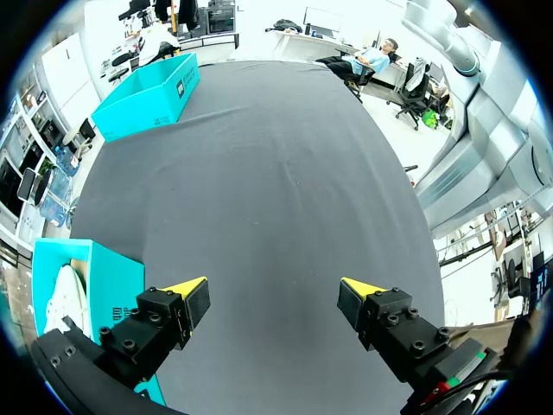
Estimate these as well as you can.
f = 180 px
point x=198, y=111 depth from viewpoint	18.2 inches.
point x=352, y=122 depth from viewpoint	19.7 inches.
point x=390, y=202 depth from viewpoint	14.7 inches.
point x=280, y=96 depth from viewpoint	20.8 inches.
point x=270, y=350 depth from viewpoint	9.0 inches.
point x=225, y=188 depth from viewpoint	13.7 inches.
